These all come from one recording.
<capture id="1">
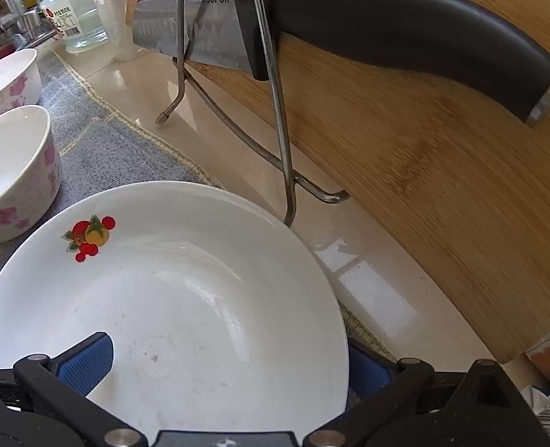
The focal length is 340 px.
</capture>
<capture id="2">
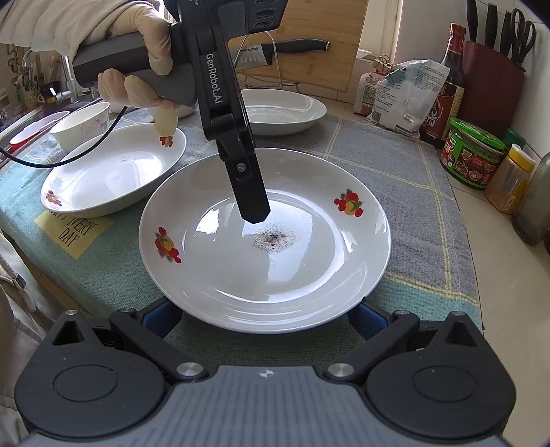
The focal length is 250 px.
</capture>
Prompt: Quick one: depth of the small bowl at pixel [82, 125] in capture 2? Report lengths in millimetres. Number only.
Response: 262

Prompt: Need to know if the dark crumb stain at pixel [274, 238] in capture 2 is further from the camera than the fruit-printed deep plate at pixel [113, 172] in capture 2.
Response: Nope

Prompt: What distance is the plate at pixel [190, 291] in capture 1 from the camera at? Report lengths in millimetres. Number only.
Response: 151

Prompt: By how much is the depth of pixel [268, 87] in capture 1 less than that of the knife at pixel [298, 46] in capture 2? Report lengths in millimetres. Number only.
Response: 201

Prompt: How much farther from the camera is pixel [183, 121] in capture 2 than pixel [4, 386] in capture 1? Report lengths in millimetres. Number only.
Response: 302

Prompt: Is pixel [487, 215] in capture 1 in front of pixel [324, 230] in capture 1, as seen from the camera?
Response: Yep

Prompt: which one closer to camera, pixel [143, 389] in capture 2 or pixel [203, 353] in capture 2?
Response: pixel [143, 389] in capture 2

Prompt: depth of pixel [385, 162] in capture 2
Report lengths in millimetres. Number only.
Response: 294

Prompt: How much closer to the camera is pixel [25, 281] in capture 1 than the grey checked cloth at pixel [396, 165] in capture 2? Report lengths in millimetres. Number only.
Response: 166

